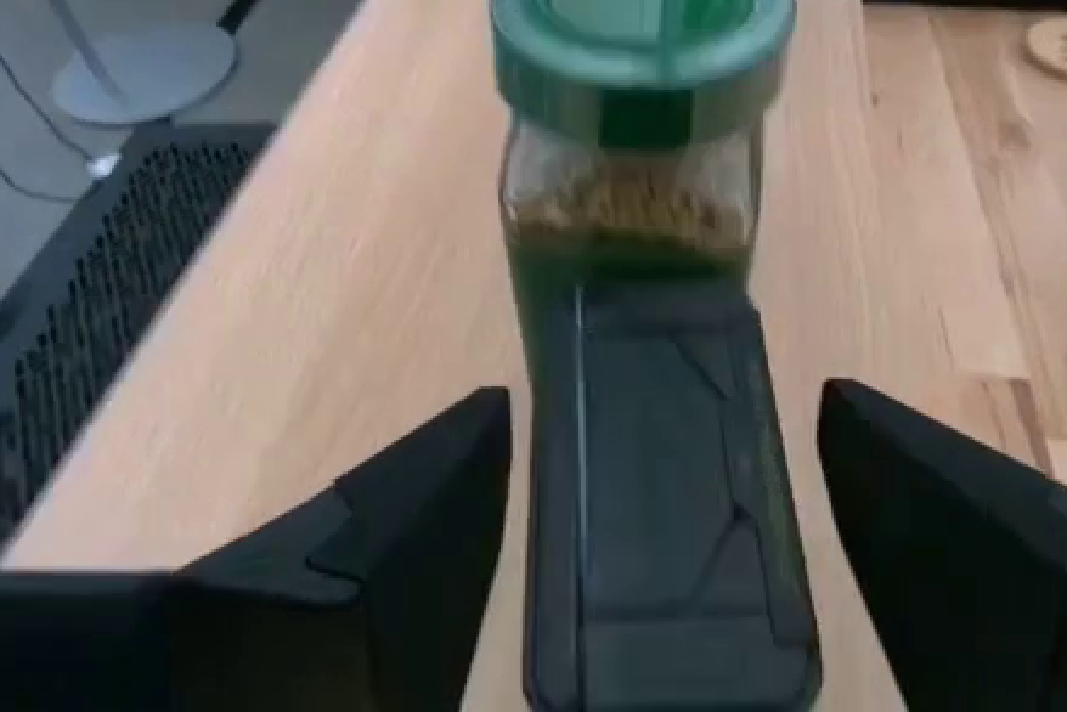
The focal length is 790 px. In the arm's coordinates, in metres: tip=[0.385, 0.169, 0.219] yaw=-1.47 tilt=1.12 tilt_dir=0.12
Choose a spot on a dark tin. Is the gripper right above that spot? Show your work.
Dark tin: at (659, 494)
Spot straight below the gripper: (677, 419)
Offset right in the image ≈ -0.003 m
Offset up in the image ≈ -0.020 m
Image right, in the arm's axes = (cos(yaw), sin(yaw)) = (cos(-1.47), sin(-1.47)) = (0.101, -0.995)
Image up, in the arm's axes = (-sin(yaw), cos(yaw)) = (0.995, 0.101)
Move = offset right × image right + offset up × image up = -0.003 × (0.101, -0.995) + (-0.020) × (0.995, 0.101) = (-0.020, 0.001) m
New position = tip + move = (0.385, 0.169) + (-0.020, 0.001) = (0.365, 0.170) m
Distance to move = √((-0.020)² + 0.001²) = 0.02002 m
Lined up (within 0.02 m)? 0.02002 ≥ 0.02, so no
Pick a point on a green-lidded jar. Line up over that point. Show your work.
Green-lidded jar: at (640, 108)
Spot straight below the gripper: (677, 419)
Offset right in the image ≈ -0.003 m
Offset up in the image ≈ 0.027 m
Image right, in the arm's axes = (cos(yaw), sin(yaw)) = (cos(-1.47), sin(-1.47)) = (0.101, -0.995)
Image up, in the arm's axes = (-sin(yaw), cos(yaw)) = (0.995, 0.101)
Move = offset right × image right + offset up × image up = -0.003 × (0.101, -0.995) + 0.027 × (0.995, 0.101) = (0.027, 0.006) m
New position = tip + move = (0.385, 0.169) + (0.027, 0.006) = (0.412, 0.175) m
Distance to move = √(0.027² + 0.006²) = 0.028 m
Lined up already (within 0.02 m)? 0.028 ≥ 0.02, so no
